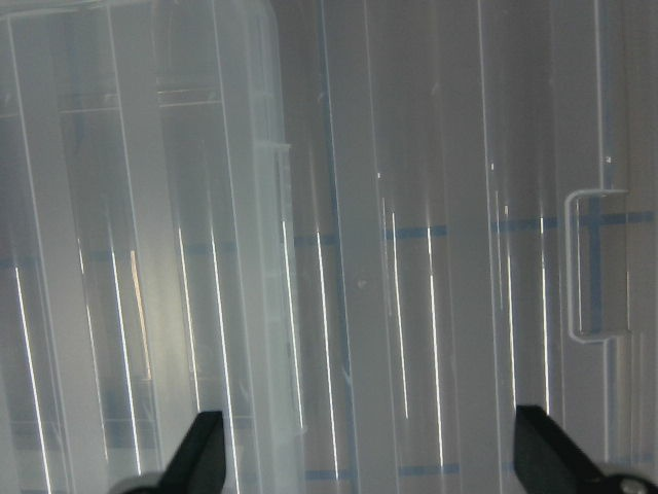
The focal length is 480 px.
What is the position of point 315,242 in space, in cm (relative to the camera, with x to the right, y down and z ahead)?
(-2.0, -0.1, 46.1)

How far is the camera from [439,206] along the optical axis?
1.486 feet

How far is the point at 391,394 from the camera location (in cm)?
47.5

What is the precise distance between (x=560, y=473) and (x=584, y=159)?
39.5 centimetres

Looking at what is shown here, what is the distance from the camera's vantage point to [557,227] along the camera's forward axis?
0.450 meters

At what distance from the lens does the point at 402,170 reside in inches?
17.75

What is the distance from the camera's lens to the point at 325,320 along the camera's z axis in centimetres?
46.9

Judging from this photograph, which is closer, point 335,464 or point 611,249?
point 611,249

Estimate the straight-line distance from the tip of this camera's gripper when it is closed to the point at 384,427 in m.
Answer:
0.345

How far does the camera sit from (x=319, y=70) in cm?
44.4

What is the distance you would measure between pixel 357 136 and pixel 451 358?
0.771 ft

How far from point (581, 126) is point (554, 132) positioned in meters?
0.025

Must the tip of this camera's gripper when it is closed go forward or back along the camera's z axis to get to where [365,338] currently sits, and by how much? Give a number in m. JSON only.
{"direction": "forward", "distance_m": 0.310}

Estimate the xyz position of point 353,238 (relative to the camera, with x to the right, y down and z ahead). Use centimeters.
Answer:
(1.7, -0.5, 45.9)

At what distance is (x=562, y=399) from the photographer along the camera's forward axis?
1.535 feet

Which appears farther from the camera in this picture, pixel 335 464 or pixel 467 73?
pixel 335 464

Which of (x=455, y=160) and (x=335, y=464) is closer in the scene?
(x=455, y=160)

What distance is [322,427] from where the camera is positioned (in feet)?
1.578

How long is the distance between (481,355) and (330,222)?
0.197 metres

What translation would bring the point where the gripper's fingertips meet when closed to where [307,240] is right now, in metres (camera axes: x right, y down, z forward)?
(-0.037, -0.063, 0.301)

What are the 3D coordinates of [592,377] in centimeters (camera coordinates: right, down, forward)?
(25.2, 13.1, 46.4)

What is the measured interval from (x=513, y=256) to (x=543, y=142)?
11.0cm

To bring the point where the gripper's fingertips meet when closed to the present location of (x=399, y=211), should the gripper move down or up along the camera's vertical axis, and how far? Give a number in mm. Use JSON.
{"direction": "up", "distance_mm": 91}

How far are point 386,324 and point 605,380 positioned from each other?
0.725 feet

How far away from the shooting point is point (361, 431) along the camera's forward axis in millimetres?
480
